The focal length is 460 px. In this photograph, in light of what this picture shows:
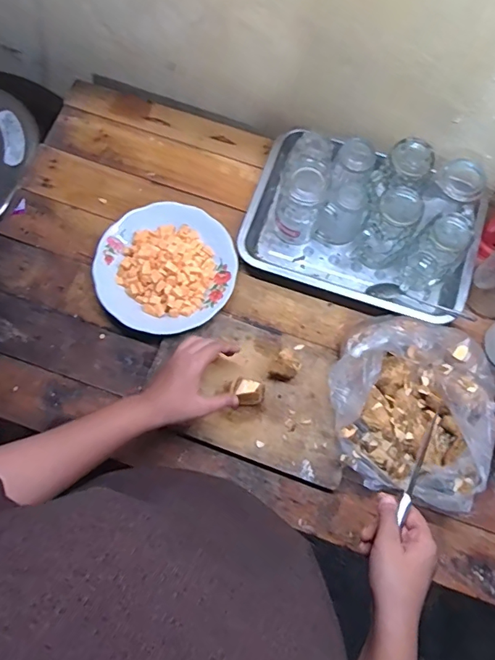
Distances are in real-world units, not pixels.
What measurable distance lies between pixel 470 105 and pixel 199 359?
496 millimetres

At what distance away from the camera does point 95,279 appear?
27.00 inches

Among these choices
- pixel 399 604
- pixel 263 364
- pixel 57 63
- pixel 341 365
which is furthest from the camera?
pixel 57 63

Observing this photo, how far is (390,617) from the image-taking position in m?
0.42

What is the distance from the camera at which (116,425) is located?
20.00 inches

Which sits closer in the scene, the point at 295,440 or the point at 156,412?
the point at 156,412

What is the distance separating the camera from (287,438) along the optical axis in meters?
0.64

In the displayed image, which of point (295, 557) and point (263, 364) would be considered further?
point (263, 364)

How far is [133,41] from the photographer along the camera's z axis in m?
0.76

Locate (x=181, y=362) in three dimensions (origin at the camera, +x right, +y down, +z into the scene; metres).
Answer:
(-0.083, 0.040, 0.574)

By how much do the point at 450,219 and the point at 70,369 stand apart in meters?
0.58

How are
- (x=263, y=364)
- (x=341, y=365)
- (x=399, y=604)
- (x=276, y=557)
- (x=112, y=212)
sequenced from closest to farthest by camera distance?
(x=276, y=557), (x=399, y=604), (x=341, y=365), (x=263, y=364), (x=112, y=212)

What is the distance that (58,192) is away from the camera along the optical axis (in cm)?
75.7

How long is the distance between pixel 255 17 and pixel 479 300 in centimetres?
53.1

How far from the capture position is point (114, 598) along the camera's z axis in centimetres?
23.4

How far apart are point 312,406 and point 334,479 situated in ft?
0.34

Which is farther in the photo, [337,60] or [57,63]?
[57,63]

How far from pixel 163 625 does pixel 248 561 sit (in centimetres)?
10.0

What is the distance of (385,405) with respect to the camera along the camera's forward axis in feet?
2.07

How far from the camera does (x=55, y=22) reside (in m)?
0.78

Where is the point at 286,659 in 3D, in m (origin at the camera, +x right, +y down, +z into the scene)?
(0.022, 0.181, 0.253)

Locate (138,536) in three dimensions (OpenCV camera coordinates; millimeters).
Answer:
(-65, 122, 274)

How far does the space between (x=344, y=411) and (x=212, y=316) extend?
22.9 centimetres
